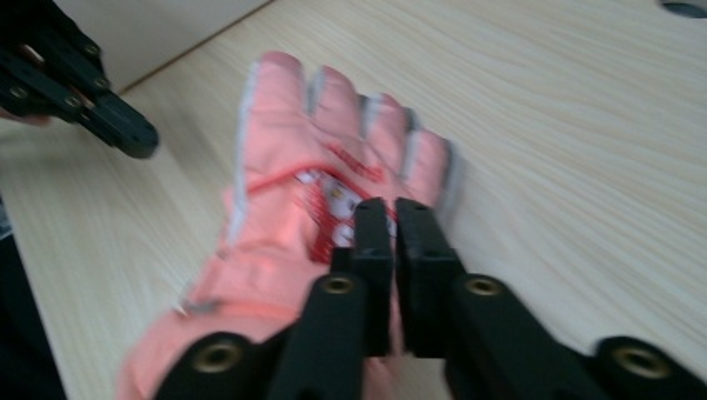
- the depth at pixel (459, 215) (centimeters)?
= 22.7
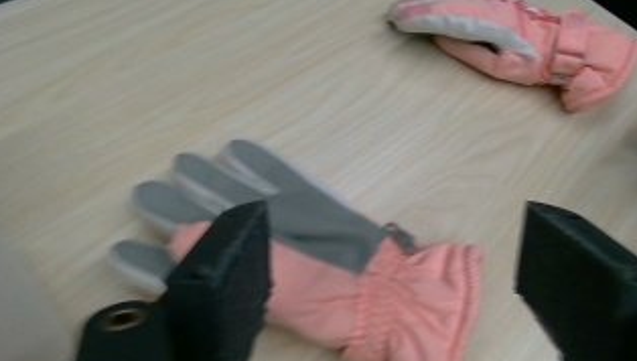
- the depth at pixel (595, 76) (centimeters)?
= 34.0
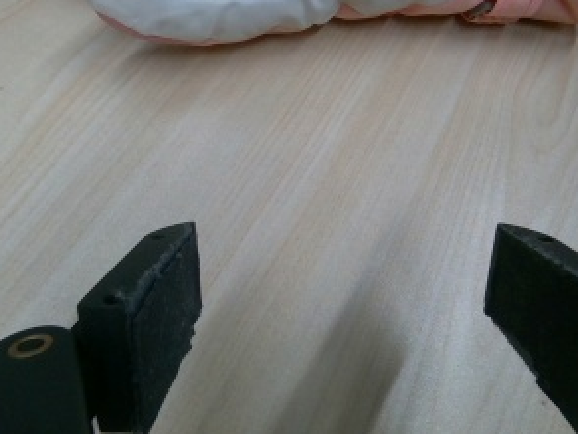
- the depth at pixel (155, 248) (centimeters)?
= 8.2
